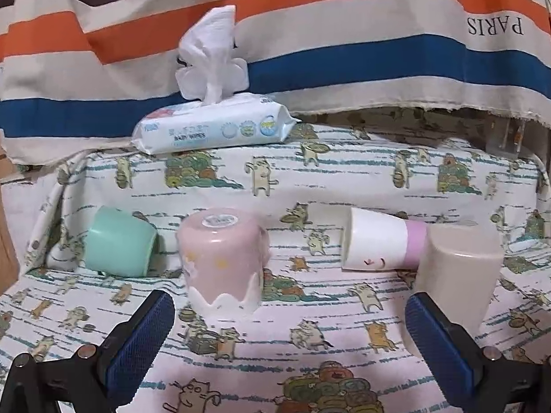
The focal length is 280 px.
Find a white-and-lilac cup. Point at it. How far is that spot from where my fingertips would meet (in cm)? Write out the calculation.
Where the fingertips would meet: at (286, 285), depth ≈ 13.1 cm
White-and-lilac cup: at (382, 245), depth ≈ 30.5 cm
Forward = object depth − fingertip depth = 30.5 − 13.1 = 17.4 cm
Right of the fingertips ≈ 11.1 cm
Down from the fingertips ≈ 0.2 cm
Total distance = √(forward² + right² + down²) = √(17.4² + 11.1² + 0.2²) = 20.6 cm
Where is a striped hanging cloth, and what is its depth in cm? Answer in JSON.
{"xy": [289, 14], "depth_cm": 33.4}
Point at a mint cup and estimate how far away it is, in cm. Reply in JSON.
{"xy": [118, 243], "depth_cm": 30.1}
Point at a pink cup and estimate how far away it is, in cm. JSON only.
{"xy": [222, 260], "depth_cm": 23.2}
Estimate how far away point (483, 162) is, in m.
0.38
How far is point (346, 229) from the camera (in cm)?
35.1
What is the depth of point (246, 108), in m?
0.33
